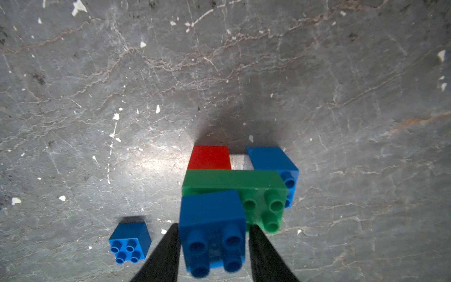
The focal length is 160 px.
Suppose we store range-from-camera for the green brick at [260, 187] and the blue brick at [130, 241]. Which gets the minimum of the two ranges, the blue brick at [130, 241] or the green brick at [260, 187]?
1: the green brick
2: the blue brick
=> 1
If the green brick at [260, 187] slid steadily rightward across the picture while the blue brick at [130, 241] stayed put, would their side-to-side gap shrink at first?
1: yes
2: no
=> 2
Turning the picture 90 degrees clockwise into portrait, which half would hold the blue brick at [130, 241], the bottom or top?
1: bottom
2: top
=> 2
Starting at the camera, which would the arm touch after the longer straight move, the green brick at [260, 187] or the blue brick at [130, 241]?
1: the blue brick
2: the green brick
=> 1
